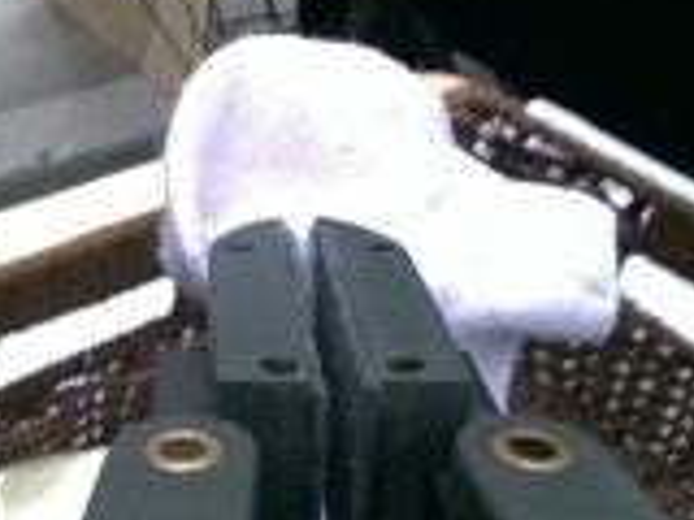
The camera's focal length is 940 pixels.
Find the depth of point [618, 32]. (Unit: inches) It's roughly 57.2 inches from the lens.
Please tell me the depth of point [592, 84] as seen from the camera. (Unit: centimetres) It's roughly 151.7 centimetres from the lens.
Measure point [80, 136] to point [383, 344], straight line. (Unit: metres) My estimate is 1.760 metres.
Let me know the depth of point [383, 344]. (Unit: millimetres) Estimated at 86 millimetres.
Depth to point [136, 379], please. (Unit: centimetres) Looks like 34.5 centimetres.
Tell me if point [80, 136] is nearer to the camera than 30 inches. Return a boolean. false
